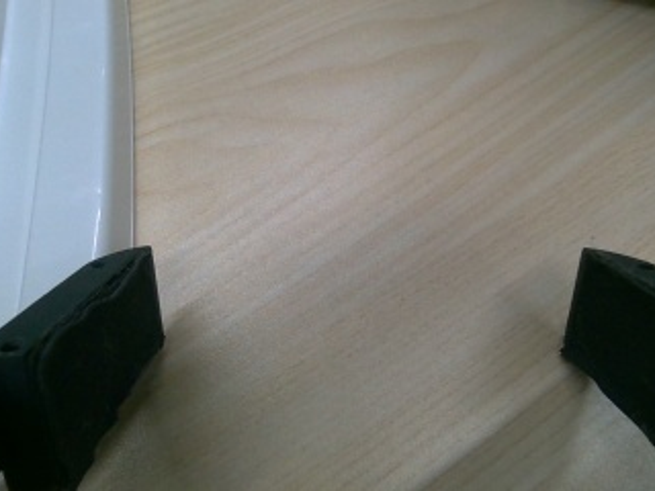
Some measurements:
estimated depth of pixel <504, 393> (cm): 9.9
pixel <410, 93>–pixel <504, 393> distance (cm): 8.9
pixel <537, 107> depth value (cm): 13.4
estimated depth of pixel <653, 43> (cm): 14.6
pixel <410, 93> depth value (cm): 13.6
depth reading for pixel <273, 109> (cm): 13.3
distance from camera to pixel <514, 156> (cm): 12.6
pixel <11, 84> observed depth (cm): 13.4
